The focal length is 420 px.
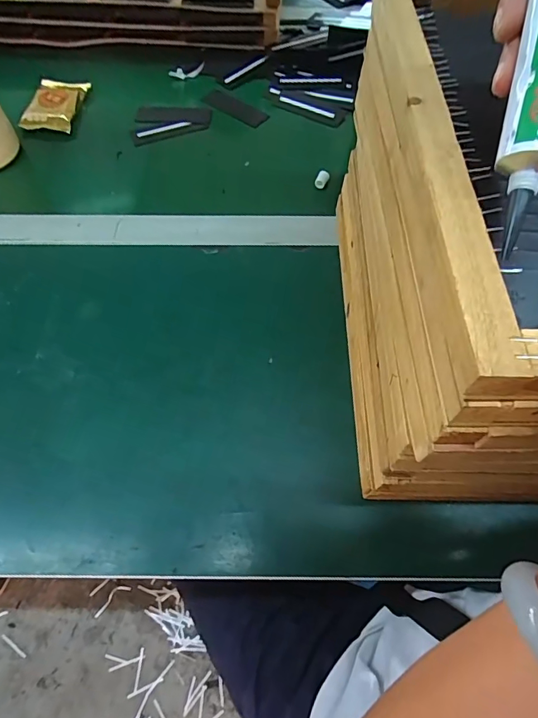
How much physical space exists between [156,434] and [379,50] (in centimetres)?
30.3

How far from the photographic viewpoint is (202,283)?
15.61 inches

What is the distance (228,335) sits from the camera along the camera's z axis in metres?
0.371

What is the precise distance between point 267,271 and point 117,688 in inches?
36.79

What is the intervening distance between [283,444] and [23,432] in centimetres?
20.5

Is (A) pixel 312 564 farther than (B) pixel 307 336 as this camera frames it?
No

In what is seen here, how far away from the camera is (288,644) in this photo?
0.384m

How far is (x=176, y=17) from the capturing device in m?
0.588

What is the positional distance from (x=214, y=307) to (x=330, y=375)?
122 mm

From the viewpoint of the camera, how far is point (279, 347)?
1.207 feet

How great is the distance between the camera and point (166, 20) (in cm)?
59.3

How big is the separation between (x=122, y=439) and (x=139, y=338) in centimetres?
9.3

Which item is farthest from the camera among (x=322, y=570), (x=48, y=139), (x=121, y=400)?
(x=48, y=139)

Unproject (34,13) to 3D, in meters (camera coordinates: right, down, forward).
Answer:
(-0.326, -0.478, 0.602)

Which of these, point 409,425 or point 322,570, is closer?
point 409,425

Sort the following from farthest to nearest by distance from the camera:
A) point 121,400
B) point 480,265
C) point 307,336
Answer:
point 307,336 → point 121,400 → point 480,265

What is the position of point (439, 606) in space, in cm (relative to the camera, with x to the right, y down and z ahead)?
(11.9, 17.3, 28.8)

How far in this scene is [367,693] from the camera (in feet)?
1.087

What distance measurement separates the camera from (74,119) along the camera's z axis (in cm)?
52.6

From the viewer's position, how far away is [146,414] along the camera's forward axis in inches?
13.07

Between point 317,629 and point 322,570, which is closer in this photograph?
point 322,570

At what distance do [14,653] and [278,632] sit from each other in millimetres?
818

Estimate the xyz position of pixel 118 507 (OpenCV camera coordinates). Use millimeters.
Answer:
(-107, 106, 293)
